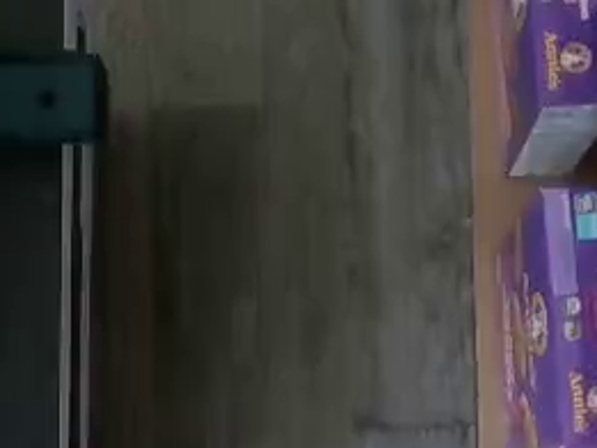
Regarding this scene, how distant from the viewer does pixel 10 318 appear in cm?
68.6

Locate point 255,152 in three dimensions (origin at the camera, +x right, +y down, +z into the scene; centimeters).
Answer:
(-3.3, -5.4, 104.7)

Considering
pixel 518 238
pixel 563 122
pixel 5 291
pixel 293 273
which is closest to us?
pixel 5 291

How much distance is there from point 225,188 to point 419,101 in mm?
162

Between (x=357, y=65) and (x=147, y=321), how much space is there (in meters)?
0.25

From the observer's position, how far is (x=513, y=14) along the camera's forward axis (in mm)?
846

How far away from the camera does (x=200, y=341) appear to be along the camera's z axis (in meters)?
1.02

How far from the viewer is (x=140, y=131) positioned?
105.3 centimetres

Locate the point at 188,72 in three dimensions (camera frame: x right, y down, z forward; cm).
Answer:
(-8.4, -11.6, 106.0)

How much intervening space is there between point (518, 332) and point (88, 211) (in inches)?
10.81

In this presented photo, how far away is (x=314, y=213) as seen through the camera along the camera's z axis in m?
1.04

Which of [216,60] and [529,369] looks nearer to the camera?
[529,369]

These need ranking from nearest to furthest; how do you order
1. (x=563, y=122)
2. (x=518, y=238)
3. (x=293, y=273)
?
(x=563, y=122), (x=518, y=238), (x=293, y=273)

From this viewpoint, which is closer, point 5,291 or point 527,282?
point 5,291

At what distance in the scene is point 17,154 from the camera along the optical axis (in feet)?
2.29

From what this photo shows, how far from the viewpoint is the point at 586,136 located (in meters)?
0.82

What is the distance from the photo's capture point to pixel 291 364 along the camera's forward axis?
1.02 metres

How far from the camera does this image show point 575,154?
879mm

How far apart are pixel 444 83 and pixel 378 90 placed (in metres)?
0.05

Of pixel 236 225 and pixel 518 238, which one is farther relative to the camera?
pixel 236 225

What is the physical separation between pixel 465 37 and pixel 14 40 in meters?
0.45

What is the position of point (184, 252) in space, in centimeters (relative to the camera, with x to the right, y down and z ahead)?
(-8.6, 2.1, 103.4)

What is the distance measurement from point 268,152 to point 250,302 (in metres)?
0.12
